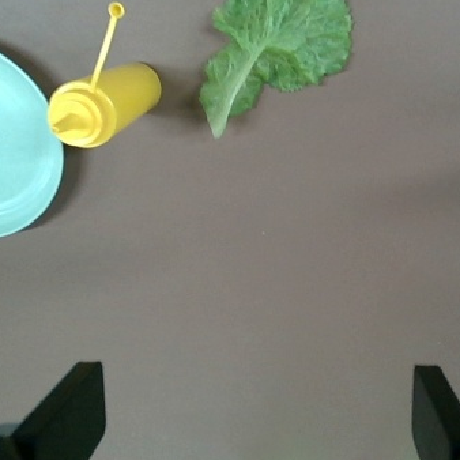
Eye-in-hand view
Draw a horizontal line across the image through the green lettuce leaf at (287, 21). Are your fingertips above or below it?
below

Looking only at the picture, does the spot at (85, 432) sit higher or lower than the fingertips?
lower

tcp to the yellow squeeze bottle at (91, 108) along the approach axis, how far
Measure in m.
0.206m

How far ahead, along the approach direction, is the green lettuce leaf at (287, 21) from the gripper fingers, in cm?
32.3cm

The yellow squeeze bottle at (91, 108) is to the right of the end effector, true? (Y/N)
N

